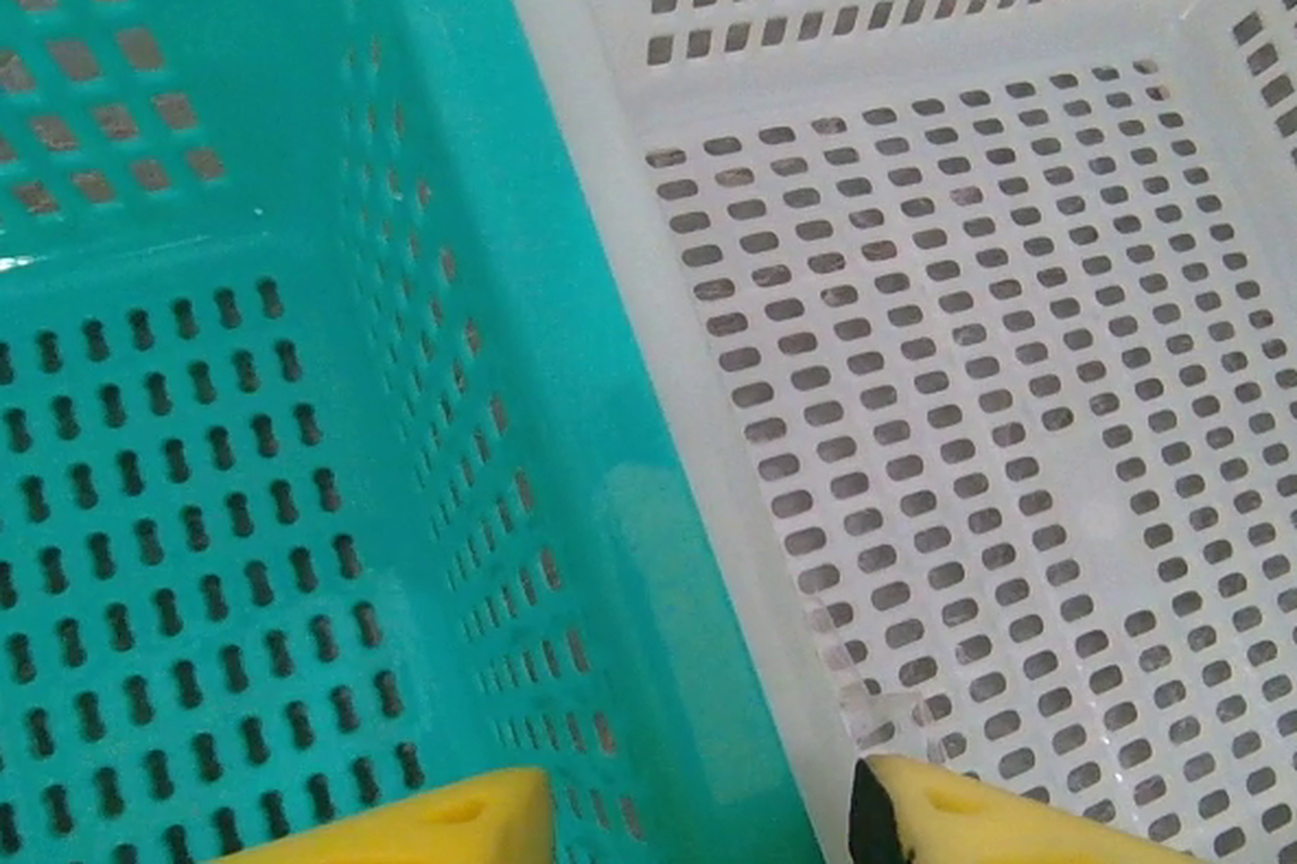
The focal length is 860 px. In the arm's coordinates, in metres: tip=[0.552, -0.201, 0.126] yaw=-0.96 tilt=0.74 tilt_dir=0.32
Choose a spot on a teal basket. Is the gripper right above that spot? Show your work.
Teal basket: at (353, 539)
Going straight down, the gripper lands at: (700, 803)
Offset right in the picture ≈ -0.053 m
Offset up in the picture ≈ 0.046 m
Picture right, in the arm's axes = (cos(yaw), sin(yaw)) = (cos(-0.96), sin(-0.96)) = (0.574, -0.819)
Picture up, in the arm's axes = (-sin(yaw), cos(yaw)) = (0.819, 0.574)
Move = offset right × picture right + offset up × picture up = -0.053 × (0.574, -0.819) + 0.046 × (0.819, 0.574) = (0.007, 0.070) m
Target = tip + move = (0.552, -0.201) + (0.007, 0.070) = (0.559, -0.131) m
Length of the move = √(0.007² + 0.070²) = 0.070 m
Lined up (within 0.02 m)? 0.070 ≥ 0.02, so no
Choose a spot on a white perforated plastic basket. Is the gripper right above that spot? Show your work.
White perforated plastic basket: at (1002, 254)
Going straight down, the gripper lands at: (700, 803)
Offset right in the picture ≈ 0.113 m
Offset up in the picture ≈ 0.131 m
Picture right, in the arm's axes = (cos(yaw), sin(yaw)) = (cos(-0.96), sin(-0.96)) = (0.574, -0.819)
Picture up, in the arm's axes = (-sin(yaw), cos(yaw)) = (0.819, 0.574)
Move = offset right × picture right + offset up × picture up = 0.113 × (0.574, -0.819) + 0.131 × (0.819, 0.574) = (0.172, -0.017) m
Target = tip + move = (0.552, -0.201) + (0.172, -0.017) = (0.724, -0.218) m
Length of the move = √(0.172² + (-0.017)²) = 0.173 m
Lined up (within 0.02 m)? 0.173 ≥ 0.02, so no
